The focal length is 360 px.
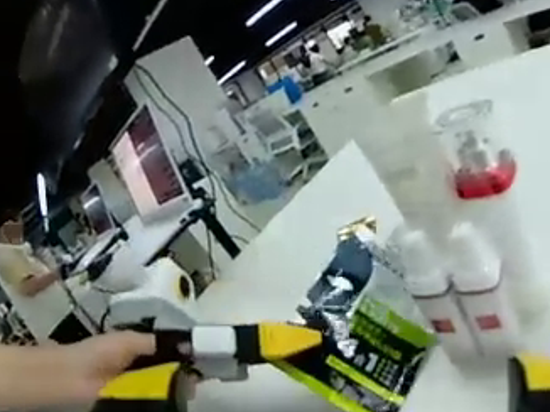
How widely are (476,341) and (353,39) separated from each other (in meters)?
5.252

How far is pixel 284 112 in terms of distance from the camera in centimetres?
361.7

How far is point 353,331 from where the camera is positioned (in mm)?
252

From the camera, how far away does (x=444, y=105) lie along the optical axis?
77.8cm

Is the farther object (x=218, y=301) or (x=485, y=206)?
(x=218, y=301)

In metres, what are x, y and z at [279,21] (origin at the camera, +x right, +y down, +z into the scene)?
(-0.045, -2.966, 5.171)

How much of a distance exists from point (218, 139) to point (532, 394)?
4604mm

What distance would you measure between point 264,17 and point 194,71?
152.2cm

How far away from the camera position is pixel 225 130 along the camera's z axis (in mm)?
4226

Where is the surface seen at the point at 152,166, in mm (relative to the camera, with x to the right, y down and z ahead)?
(-281, -88, 769)

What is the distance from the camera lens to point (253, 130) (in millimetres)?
3838

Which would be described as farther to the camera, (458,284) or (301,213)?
(301,213)

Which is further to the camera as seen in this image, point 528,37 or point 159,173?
point 528,37

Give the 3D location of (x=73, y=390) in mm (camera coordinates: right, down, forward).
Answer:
(-176, 147, 229)

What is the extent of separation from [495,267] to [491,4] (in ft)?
11.405

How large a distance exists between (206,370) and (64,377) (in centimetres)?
12.7

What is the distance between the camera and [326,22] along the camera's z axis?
4.897 m

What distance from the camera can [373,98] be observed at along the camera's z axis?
2582mm

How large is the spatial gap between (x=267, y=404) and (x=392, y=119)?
0.935ft

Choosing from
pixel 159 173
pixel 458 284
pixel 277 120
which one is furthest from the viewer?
pixel 277 120

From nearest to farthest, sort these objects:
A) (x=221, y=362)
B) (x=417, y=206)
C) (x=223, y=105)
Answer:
(x=417, y=206) → (x=221, y=362) → (x=223, y=105)

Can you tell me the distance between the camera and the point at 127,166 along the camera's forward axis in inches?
34.59

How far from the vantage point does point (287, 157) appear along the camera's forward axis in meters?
3.779
